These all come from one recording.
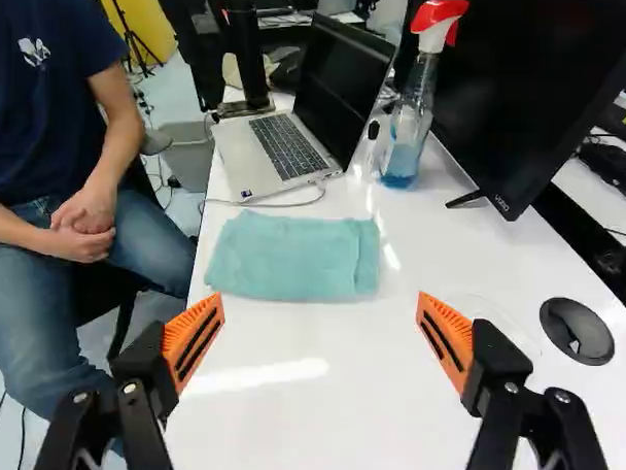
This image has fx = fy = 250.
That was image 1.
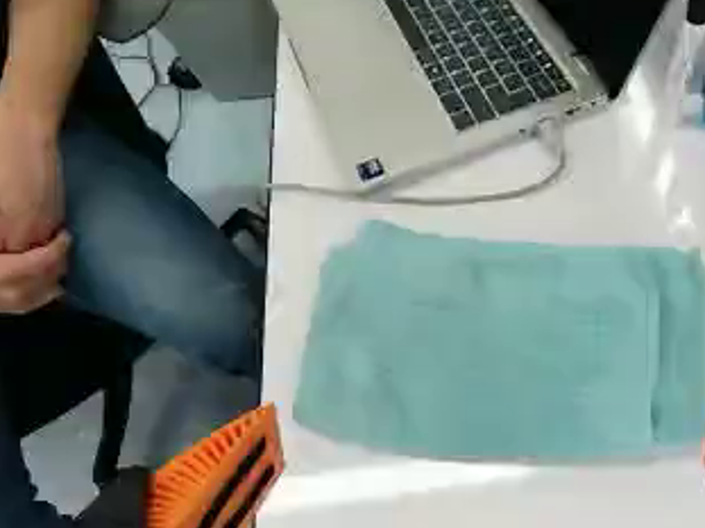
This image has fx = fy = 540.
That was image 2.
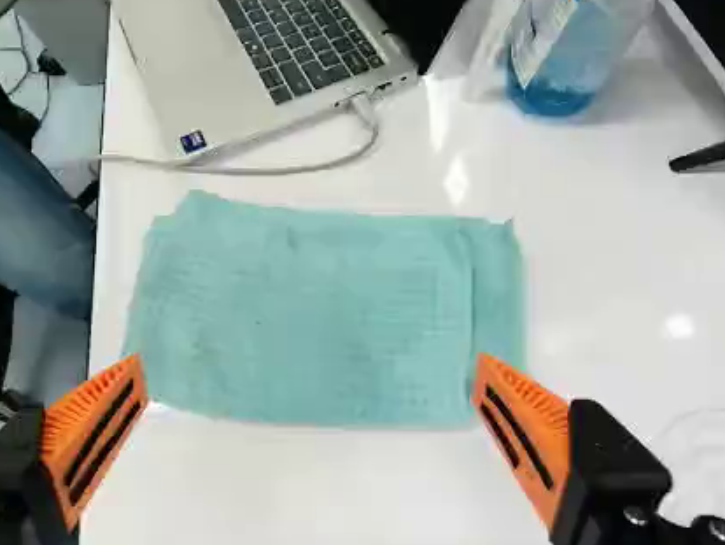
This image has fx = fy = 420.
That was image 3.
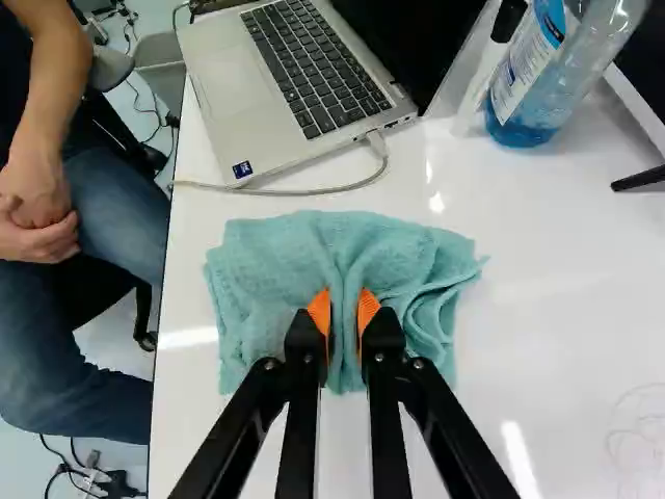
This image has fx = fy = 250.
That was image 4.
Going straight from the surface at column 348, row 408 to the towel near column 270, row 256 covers 5 inches.
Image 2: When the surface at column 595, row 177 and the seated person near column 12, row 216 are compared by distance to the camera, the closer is the surface at column 595, row 177.
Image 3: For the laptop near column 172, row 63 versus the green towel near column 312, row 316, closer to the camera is the green towel.
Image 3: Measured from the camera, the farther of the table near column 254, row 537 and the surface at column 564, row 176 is the surface at column 564, row 176.
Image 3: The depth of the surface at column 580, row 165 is 14 inches.
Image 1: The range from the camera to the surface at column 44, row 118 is 21 inches.
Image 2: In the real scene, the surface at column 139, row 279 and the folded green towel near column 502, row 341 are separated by 18 inches, point to point.
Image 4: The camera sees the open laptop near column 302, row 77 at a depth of 12 inches.
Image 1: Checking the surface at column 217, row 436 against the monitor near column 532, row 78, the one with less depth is the surface at column 217, row 436.
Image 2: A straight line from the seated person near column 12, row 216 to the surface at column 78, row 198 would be 3 inches long.
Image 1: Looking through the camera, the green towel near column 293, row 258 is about 14 inches away.
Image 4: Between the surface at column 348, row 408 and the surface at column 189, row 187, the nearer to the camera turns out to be the surface at column 348, row 408.
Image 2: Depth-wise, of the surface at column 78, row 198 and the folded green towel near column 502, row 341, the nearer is the folded green towel near column 502, row 341.
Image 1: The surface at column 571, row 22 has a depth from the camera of 10 inches.
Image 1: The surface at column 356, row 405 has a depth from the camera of 10 inches.
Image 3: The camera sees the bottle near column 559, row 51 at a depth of 12 inches.
